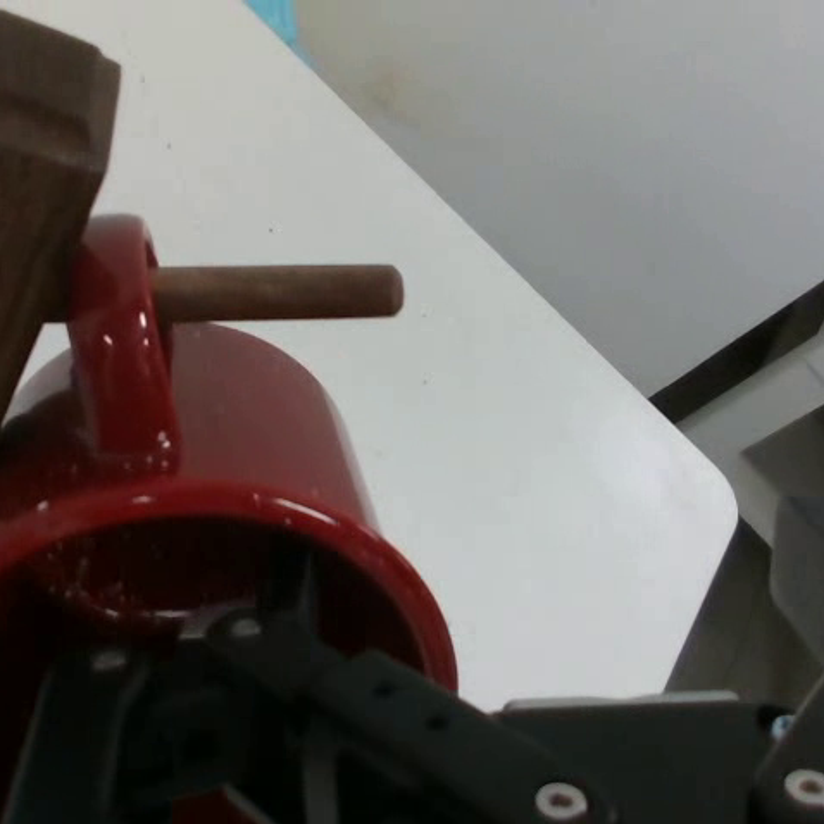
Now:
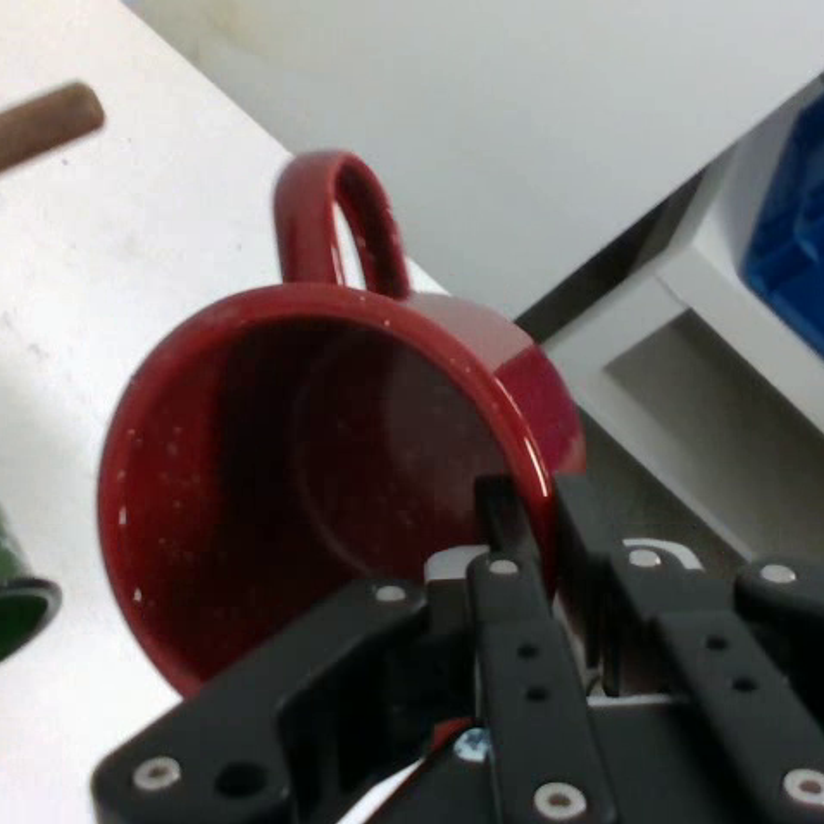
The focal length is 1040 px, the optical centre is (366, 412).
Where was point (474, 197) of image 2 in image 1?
[619, 275]
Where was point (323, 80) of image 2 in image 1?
[476, 157]
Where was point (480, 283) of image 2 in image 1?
[618, 360]
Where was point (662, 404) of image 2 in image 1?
[801, 492]
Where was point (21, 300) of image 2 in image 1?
hidden
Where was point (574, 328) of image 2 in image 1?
[713, 410]
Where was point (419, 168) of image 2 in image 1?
[565, 244]
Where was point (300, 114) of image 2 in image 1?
[450, 189]
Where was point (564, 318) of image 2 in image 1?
[697, 398]
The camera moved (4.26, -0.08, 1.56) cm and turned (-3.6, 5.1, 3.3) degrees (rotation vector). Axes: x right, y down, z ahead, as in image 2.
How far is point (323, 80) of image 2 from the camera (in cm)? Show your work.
Same point in image 1: (476, 157)
Lens distortion: small
Corrected for the turn = (476, 157) rotated by (3.6, -5.1, -3.3) degrees = (367, 85)
Parallax in x = 367 - 323 = 44 px
Pixels from centre = 367 - 366 = 1 px
Depth = (focal length * move right - pixels from centre * move ahead) / parallax = (1040 * 4.26 - 1 * 1.56) / 44 = (4430.4 - 1.56) / 44 = 4428.84 / 44 = 100.7 cm
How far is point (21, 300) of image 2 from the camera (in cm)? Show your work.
Same point in image 1: hidden, so can't triangulate
Depth ~ 48.7 cm
